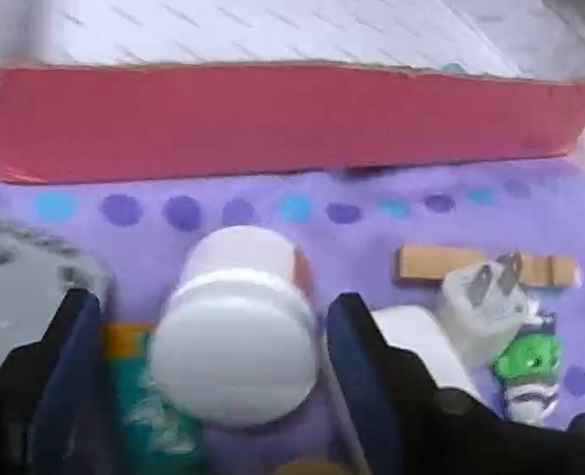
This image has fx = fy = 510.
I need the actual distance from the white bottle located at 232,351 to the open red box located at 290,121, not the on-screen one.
About 0.080 m.
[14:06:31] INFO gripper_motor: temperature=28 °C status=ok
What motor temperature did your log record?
28 °C
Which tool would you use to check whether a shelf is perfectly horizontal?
A spirit level
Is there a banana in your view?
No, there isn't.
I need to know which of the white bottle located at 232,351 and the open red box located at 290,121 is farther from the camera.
The open red box.
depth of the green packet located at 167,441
About 0.123 m.
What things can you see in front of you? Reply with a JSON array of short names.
["white bottle", "red box", "wooden bar", "white plug", "green and white figure", "green packet", "grey object", "white object", "dotted cloth"]
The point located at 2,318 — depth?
About 0.121 m.
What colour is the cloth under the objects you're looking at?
The cloth is purple.
